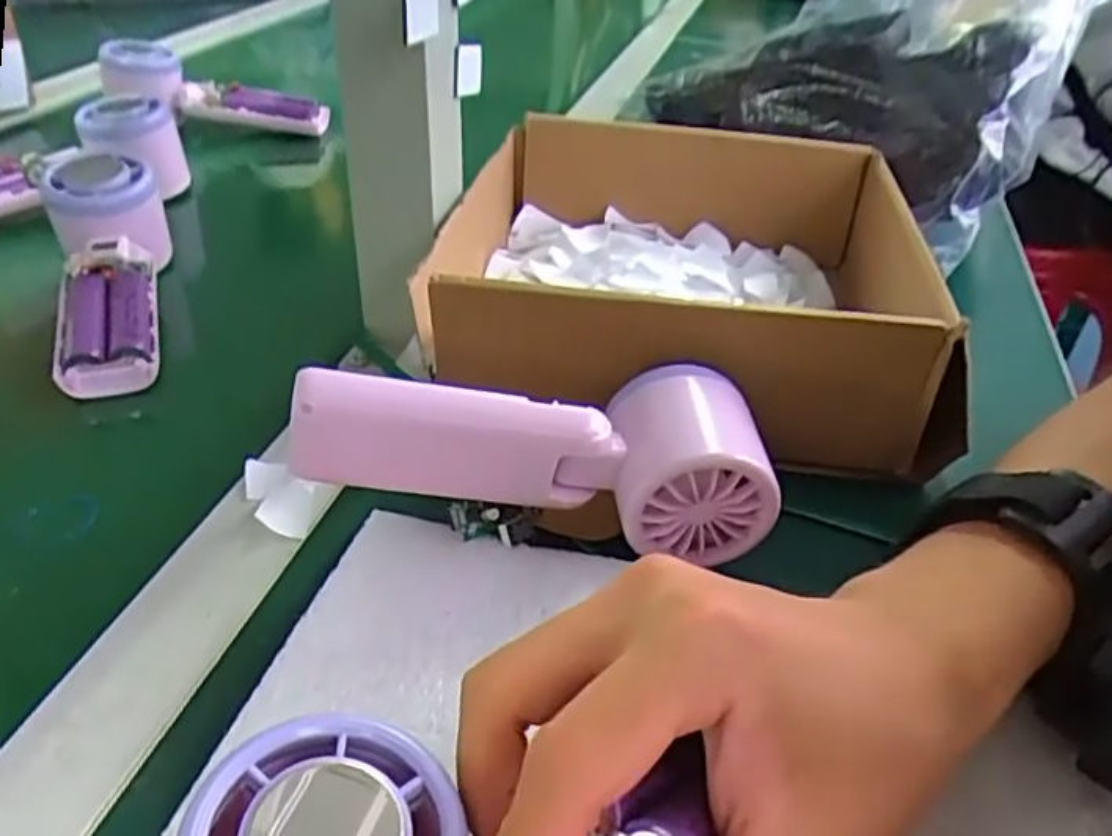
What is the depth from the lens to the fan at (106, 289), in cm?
44.4
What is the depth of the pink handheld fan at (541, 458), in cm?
30.6
